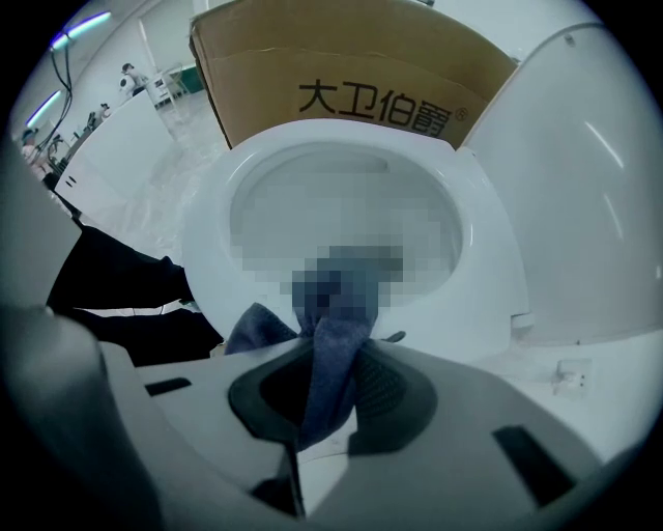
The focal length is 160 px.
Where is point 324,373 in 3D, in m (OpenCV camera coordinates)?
(-0.007, 0.070, 0.084)

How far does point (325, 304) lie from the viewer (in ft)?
0.349

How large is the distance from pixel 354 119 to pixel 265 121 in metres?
0.220

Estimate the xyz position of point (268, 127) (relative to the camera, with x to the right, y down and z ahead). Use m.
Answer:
(-0.170, -0.341, 0.307)

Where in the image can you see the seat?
[487, 250]

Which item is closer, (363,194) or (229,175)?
(229,175)

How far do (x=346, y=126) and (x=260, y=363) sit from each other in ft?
1.075

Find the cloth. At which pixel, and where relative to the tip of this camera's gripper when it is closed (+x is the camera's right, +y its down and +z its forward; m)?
(329, 347), offset (0.003, 0.000, -0.019)

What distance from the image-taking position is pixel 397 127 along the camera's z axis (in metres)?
0.294

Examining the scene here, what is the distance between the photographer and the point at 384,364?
68mm

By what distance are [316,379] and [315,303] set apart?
5.0 cm

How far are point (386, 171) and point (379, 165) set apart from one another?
2.0cm

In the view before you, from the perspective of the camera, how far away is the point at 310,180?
288mm

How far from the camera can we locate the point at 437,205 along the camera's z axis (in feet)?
0.885

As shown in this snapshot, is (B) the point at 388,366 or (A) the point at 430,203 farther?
(A) the point at 430,203

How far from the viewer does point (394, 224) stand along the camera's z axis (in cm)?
34.8

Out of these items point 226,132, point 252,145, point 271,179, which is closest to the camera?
point 252,145

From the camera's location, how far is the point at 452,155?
8.27 inches

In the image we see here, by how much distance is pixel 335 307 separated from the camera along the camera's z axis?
103 millimetres
